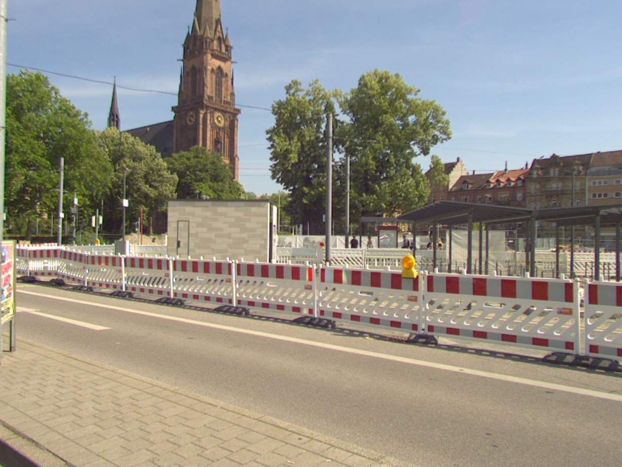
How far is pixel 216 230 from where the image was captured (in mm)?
17922

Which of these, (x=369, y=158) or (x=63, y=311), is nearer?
(x=63, y=311)

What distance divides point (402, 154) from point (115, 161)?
38.7 meters

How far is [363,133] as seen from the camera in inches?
2220

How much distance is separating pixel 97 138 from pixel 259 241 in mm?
57030

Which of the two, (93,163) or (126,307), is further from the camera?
(93,163)

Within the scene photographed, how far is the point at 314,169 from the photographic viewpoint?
223 feet

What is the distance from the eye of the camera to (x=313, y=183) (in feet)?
181

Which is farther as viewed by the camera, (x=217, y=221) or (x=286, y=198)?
(x=286, y=198)

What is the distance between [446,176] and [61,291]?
168 feet

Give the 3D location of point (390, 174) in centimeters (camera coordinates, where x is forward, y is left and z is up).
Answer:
(6142, -944, 688)

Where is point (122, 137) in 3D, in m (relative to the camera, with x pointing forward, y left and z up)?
(68.15, 26.11, 12.92)

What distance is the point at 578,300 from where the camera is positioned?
22.4 feet

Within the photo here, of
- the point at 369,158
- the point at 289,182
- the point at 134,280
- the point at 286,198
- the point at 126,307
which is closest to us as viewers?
the point at 126,307

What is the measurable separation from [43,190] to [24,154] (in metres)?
4.50

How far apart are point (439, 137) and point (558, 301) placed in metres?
53.2

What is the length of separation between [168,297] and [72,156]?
172 feet

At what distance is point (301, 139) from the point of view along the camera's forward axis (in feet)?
191

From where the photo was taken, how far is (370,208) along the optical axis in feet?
180

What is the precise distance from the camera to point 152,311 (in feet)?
35.1

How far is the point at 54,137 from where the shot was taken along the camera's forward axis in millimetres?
56469

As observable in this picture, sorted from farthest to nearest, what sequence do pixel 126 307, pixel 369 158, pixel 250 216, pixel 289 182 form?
1. pixel 289 182
2. pixel 369 158
3. pixel 250 216
4. pixel 126 307

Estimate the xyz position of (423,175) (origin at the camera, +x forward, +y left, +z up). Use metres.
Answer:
(58.92, -12.80, 6.48)
